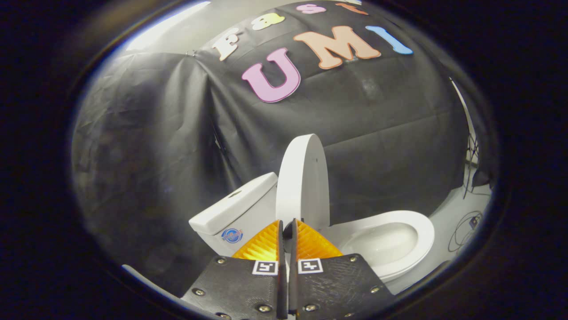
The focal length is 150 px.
Comparing how far the surface at column 170, row 218 and the surface at column 214, row 157 are from the camera, the nearer is the surface at column 170, row 218.
The surface at column 370, row 213 sits 694 millimeters from the camera.
From the lens, the surface at column 324, row 261 is about 68 millimeters away.
Judging by eye, the surface at column 170, row 147 is 527 millimeters from the camera.
In the depth comparison of the surface at column 173, row 232 and the surface at column 232, row 242, the closer one is the surface at column 232, row 242.
Taking depth into account, the surface at column 232, row 242 and the surface at column 170, row 147 are 593 millimeters apart.
